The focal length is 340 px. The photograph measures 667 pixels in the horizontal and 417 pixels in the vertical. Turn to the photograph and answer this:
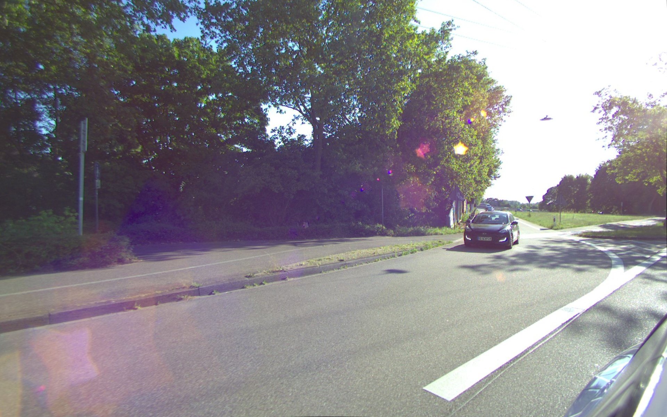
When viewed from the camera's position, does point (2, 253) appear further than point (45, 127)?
No

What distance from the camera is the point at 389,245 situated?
1261 centimetres

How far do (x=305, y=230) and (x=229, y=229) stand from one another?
3680mm

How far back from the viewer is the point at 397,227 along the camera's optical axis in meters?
21.7

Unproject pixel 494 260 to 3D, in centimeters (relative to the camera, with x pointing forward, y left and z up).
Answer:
(981, -472, -154)

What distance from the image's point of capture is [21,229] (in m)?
8.12

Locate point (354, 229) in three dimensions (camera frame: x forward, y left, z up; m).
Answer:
(18.06, -1.36, -1.24)

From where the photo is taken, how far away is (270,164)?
56.5 ft

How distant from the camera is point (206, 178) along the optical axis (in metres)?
16.0

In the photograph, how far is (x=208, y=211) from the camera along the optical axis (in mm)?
16134

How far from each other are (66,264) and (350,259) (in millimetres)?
6459

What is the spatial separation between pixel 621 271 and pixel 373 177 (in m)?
13.2

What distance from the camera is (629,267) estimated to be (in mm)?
8736

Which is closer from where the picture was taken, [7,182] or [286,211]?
[7,182]

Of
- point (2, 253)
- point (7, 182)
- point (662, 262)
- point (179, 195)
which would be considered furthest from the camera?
point (179, 195)

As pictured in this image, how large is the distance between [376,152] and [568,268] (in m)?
15.3

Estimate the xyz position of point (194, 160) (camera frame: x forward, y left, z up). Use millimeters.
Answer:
(16168, 6314, 1997)

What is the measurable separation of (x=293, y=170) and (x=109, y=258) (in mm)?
9634

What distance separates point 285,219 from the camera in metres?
17.8

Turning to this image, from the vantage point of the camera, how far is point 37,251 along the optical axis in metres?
7.27

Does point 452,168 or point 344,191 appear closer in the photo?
point 344,191

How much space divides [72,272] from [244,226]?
828 cm

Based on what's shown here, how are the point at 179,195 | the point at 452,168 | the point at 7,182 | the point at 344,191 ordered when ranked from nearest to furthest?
1. the point at 7,182
2. the point at 179,195
3. the point at 344,191
4. the point at 452,168
